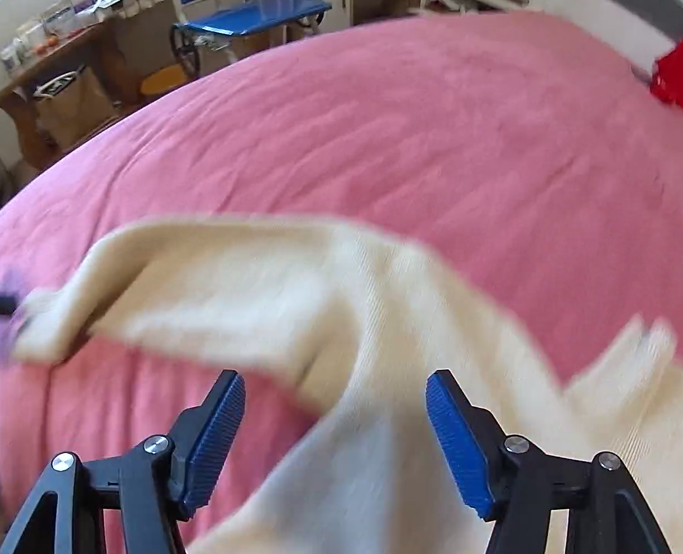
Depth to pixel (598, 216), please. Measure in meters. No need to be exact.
Estimated at 0.25 meters.
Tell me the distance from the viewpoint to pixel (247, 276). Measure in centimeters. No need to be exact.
The depth is 21 centimeters.
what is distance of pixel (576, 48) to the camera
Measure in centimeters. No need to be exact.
About 52 centimeters from the camera.
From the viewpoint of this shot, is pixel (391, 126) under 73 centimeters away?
yep
